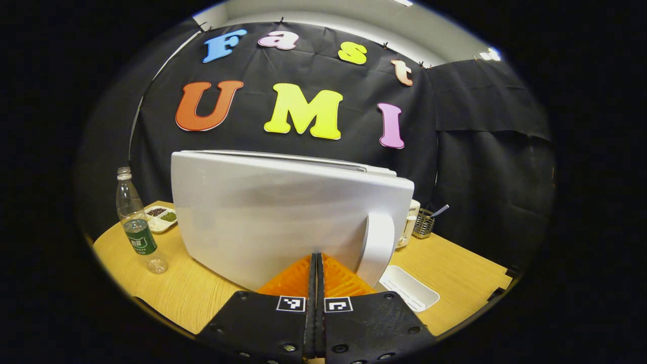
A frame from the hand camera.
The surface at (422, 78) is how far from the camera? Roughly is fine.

71 centimeters.

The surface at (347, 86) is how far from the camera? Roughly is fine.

69 centimeters.

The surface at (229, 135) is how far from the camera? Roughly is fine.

56 centimeters.

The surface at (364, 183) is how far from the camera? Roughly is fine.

13 centimeters.

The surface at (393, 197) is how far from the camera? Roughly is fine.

13 centimeters.

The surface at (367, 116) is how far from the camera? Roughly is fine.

74 centimeters.

